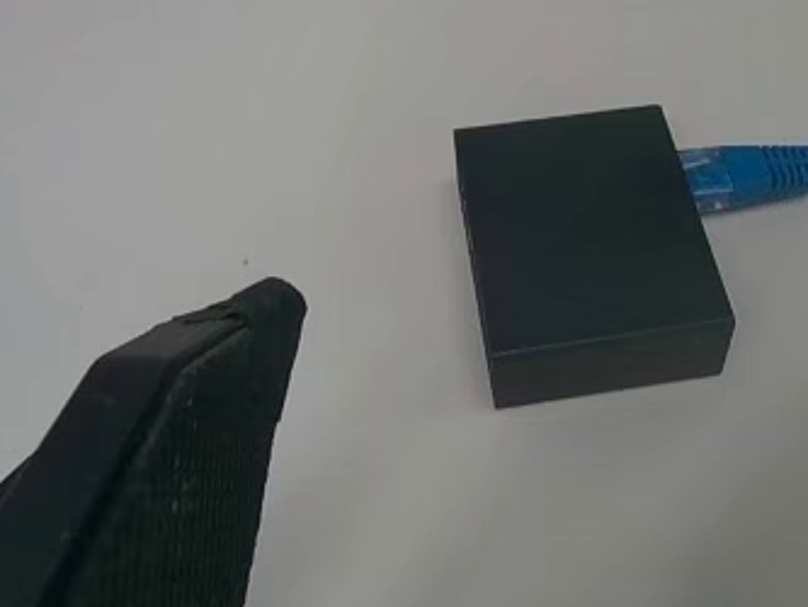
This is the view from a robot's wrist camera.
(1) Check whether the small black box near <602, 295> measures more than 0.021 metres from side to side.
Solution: Yep.
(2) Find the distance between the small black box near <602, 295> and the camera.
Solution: ~17.0 centimetres.
